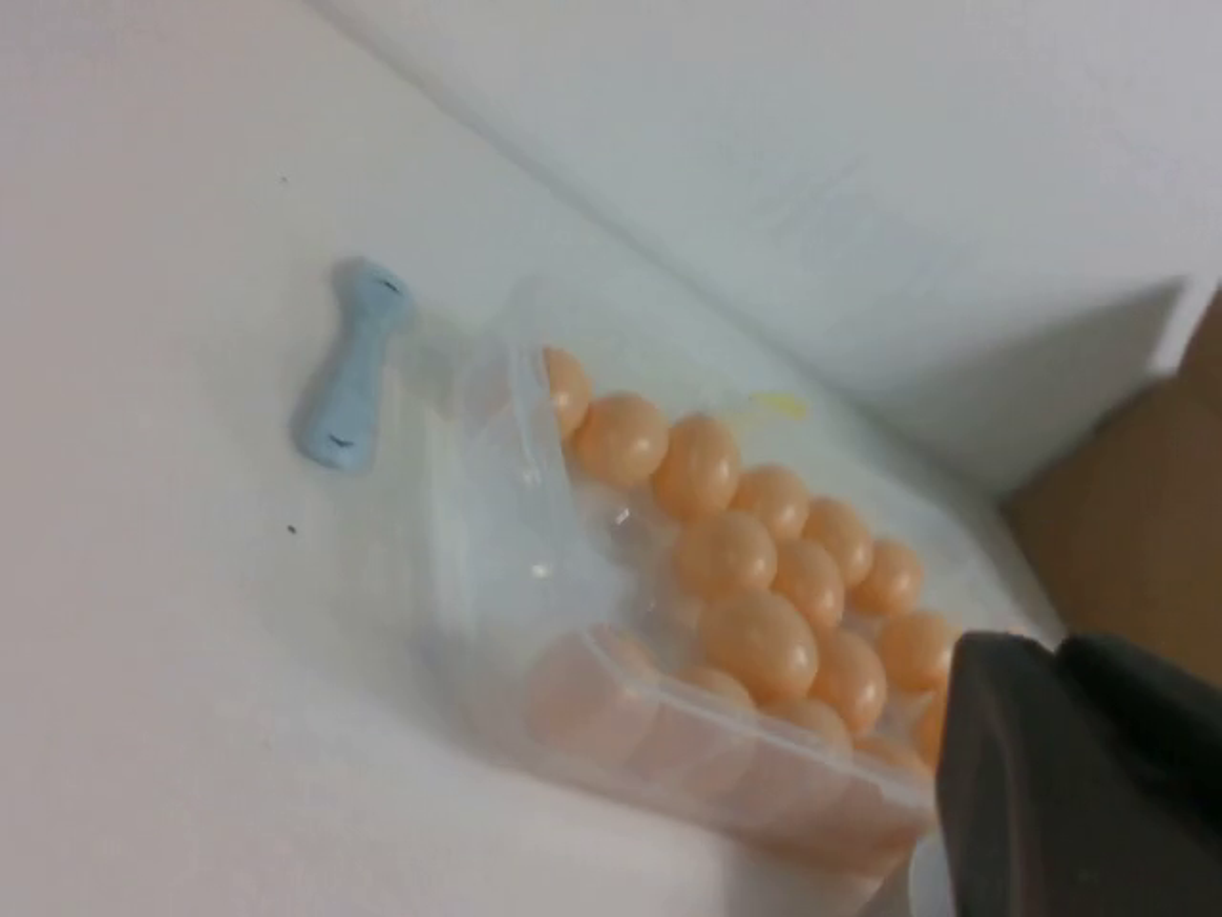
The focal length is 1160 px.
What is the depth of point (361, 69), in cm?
66.6
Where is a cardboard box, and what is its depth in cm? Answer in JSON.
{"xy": [1117, 526], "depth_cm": 86.3}
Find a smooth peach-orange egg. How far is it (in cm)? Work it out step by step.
Position in the image: (621, 438)
Edges: (600, 479), (645, 400)
Size in pixels = sqrt((645 - 600)^2 + (479 - 400)^2) = 91 px
Real size ≈ 4.1 cm
Distance = focal length * real size / size in pixels = 1160 * 4.1 / 91 = 52.3 cm
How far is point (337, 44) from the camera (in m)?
0.668
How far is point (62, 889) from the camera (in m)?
0.252
